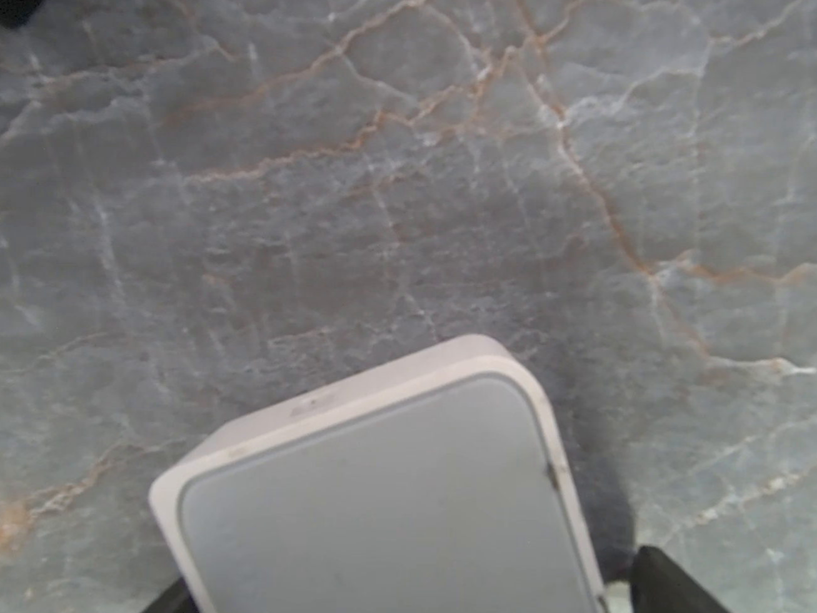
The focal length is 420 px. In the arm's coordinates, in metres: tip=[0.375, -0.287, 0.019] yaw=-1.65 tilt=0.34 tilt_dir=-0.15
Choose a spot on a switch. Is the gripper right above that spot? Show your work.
Switch: at (387, 526)
Spot straight below the gripper: (420, 580)
Error right in the image: about -0.007 m
Error up in the image: about 0.023 m
Image right, in the arm's axes = (cos(yaw), sin(yaw)) = (cos(-1.65), sin(-1.65)) = (-0.079, -0.997)
Image up, in the arm's axes = (-sin(yaw), cos(yaw)) = (0.997, -0.079)
Move = error right * image right + error up * image up = -0.007 * (-0.079, -0.997) + 0.023 * (0.997, -0.079) = (0.023, 0.005) m
Target = tip + move = (0.375, -0.287) + (0.023, 0.005) = (0.398, -0.282) m
Length of the move = sqrt(0.023^2 + 0.005^2) = 0.024 m
Lined up (within 0.02 m)? 0.024 >= 0.02, so no
